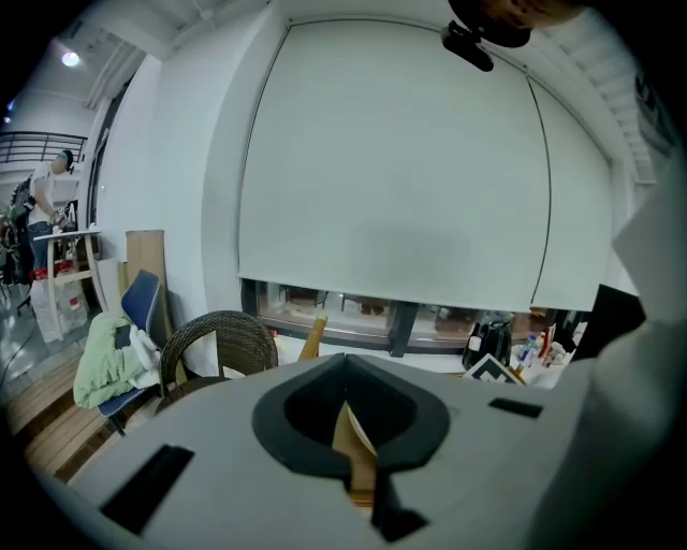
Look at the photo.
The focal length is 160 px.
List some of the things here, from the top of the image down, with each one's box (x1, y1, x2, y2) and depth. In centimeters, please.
- brown wicker chair: [160, 312, 278, 396]; 56.7 cm
- bottle: [462, 322, 482, 370]; 71.2 cm
- bottle: [470, 322, 491, 367]; 68.6 cm

